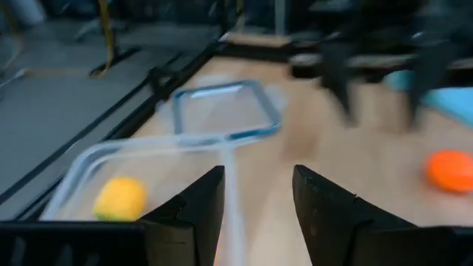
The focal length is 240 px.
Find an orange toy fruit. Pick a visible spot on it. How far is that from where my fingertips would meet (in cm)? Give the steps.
Where the fingertips would meet: pixel (260, 177), depth ≈ 11.0 cm
Orange toy fruit: pixel (451, 162), depth ≈ 28.1 cm
Ahead = object depth − fingertip depth = 28.1 − 11.0 = 17.1 cm
Right of the fingertips ≈ 24.2 cm
Down from the fingertips ≈ 1.3 cm
Distance = √(ahead² + right² + down²) = √(17.1² + 24.2² + 1.3²) = 29.7 cm
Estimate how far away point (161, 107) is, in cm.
42.4
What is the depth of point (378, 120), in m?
0.397
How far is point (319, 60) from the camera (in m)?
0.240
